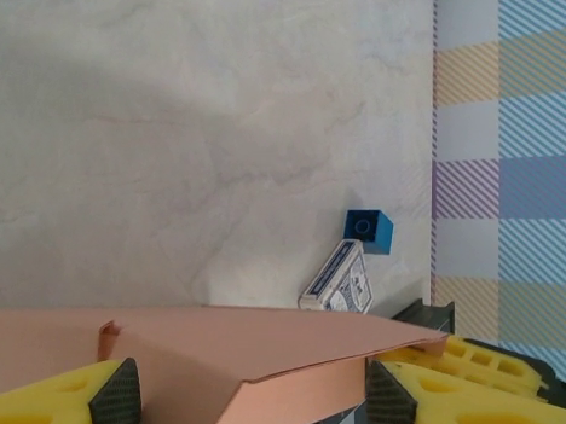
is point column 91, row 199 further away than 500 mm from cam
No.
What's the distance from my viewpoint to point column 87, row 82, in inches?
About 8.5 in.
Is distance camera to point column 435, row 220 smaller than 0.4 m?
No.
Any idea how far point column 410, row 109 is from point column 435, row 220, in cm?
About 21.6 cm.
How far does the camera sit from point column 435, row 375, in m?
About 0.083 m.
